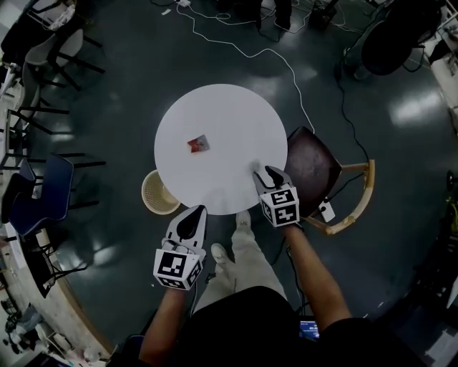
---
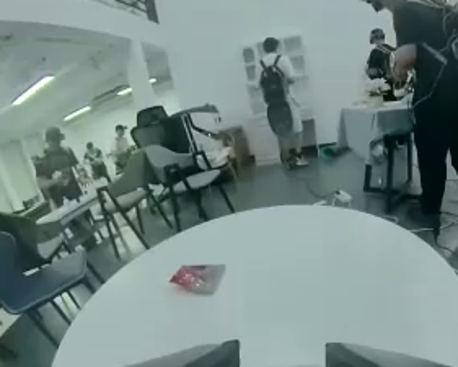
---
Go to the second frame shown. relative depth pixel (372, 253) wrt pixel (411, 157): -157 cm
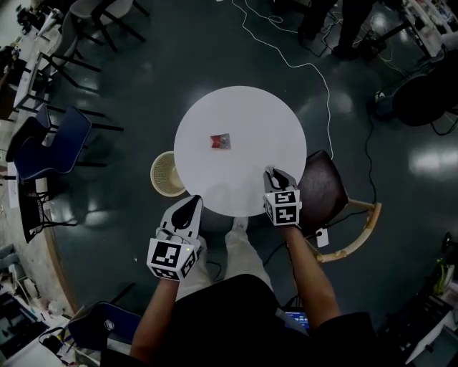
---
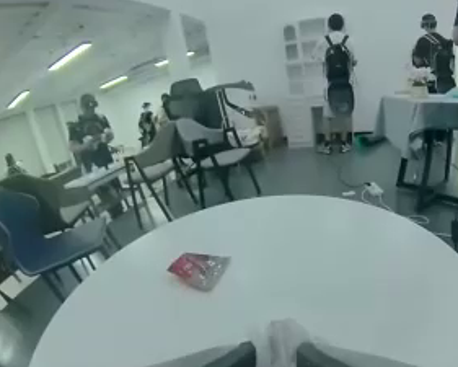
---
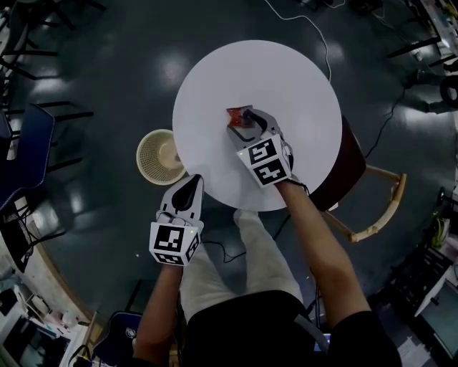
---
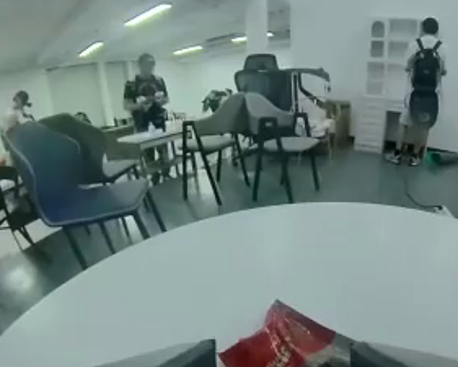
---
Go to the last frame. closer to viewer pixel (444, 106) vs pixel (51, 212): Pixel (51, 212)
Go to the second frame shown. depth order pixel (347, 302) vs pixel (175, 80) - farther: Pixel (175, 80)
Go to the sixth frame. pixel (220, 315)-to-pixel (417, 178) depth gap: 199 cm
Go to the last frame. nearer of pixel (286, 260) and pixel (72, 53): Pixel (286, 260)
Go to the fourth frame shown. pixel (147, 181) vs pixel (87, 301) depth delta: 167 cm
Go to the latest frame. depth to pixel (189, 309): 15 cm
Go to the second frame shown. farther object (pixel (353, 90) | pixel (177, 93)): Pixel (177, 93)
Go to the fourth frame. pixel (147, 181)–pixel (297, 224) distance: 178 cm
